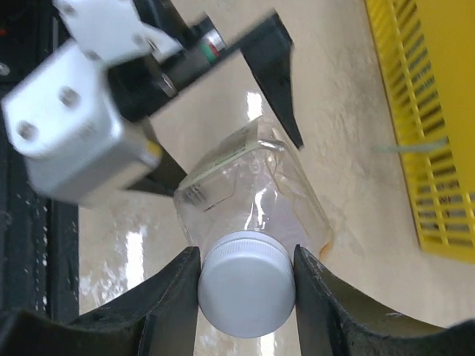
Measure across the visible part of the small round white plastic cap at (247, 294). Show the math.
True span ≈ 4.3 cm
Edge pixels: (247, 231), (247, 338)
Span in the image = 338 - 231 = 107 px
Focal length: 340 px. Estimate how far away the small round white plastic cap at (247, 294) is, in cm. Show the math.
Distance from the camera = focal length · true span / span in the image = 340 · 4.3 / 107 = 13.7 cm
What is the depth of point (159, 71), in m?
0.160
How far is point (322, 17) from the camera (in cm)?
45.2
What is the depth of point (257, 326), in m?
0.137
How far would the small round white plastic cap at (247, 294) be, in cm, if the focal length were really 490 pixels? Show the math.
Distance from the camera = focal length · true span / span in the image = 490 · 4.3 / 107 = 19.7 cm
